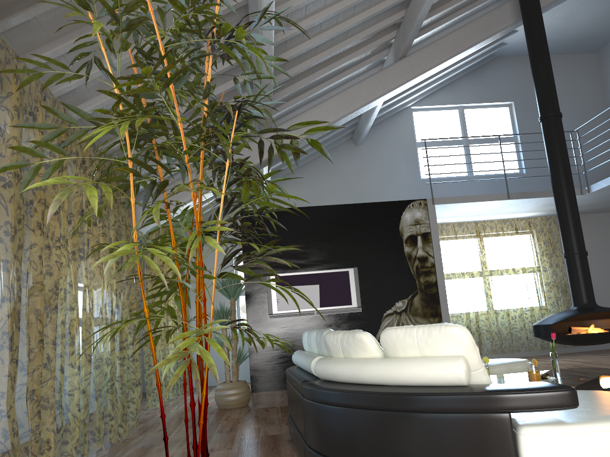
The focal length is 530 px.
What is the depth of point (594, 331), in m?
5.67
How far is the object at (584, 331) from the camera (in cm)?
580.9
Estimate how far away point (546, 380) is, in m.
3.65
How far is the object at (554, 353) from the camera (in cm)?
388.1
